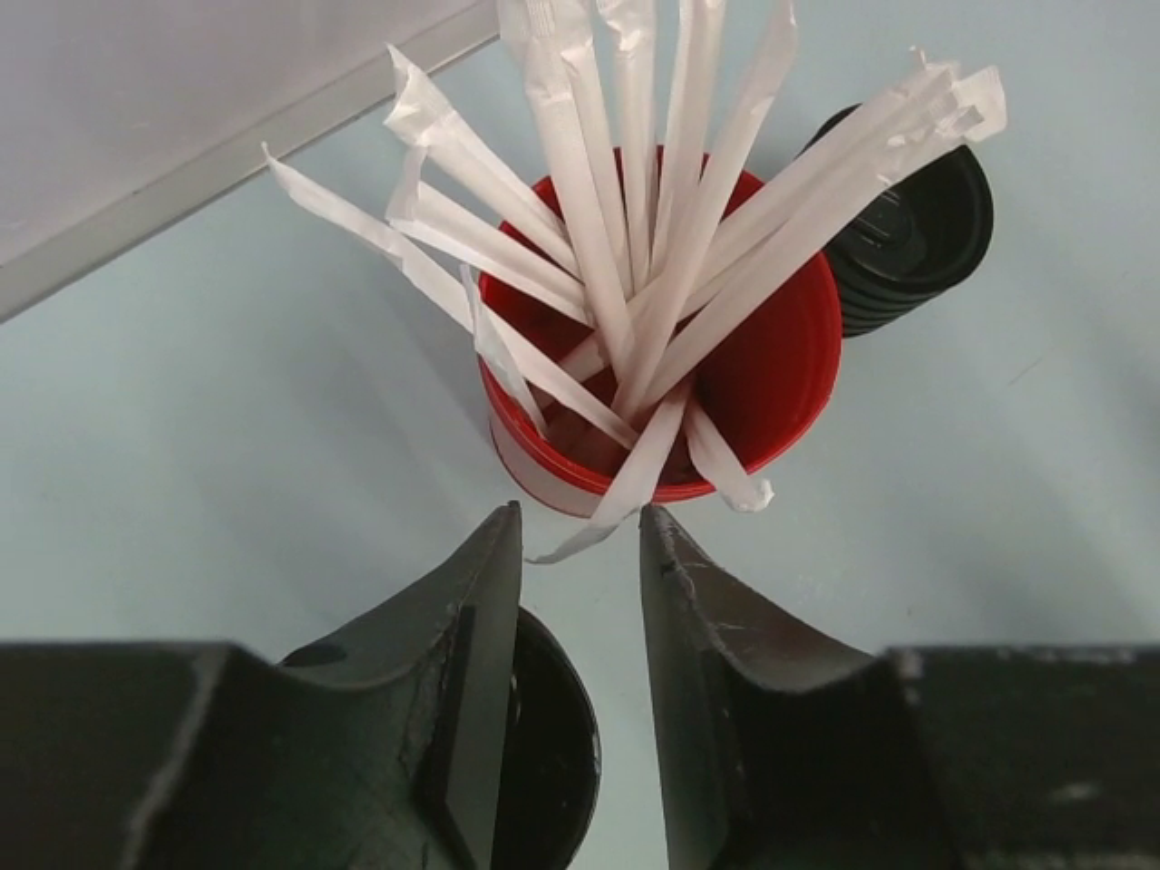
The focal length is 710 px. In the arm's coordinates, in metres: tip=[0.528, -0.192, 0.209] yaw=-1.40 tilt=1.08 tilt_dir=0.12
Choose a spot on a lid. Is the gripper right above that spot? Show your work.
Lid: at (919, 240)
Where the gripper would land: (544, 554)
Error right in the image ≈ 0.166 m
Error up in the image ≈ 0.138 m
Image right, in the arm's axes = (cos(yaw), sin(yaw)) = (cos(-1.40), sin(-1.40)) = (0.170, -0.985)
Image up, in the arm's axes = (-sin(yaw), cos(yaw)) = (0.985, 0.170)
Move = error right · image right + error up · image up = 0.166 · (0.170, -0.985) + 0.138 · (0.985, 0.170) = (0.164, -0.140) m
Goal = tip + move = (0.528, -0.192) + (0.164, -0.140) = (0.692, -0.332) m
Length of the move = √(0.164² + (-0.140)²) = 0.216 m
Lined up (within 0.02 m)? 0.216 ≥ 0.02, so no
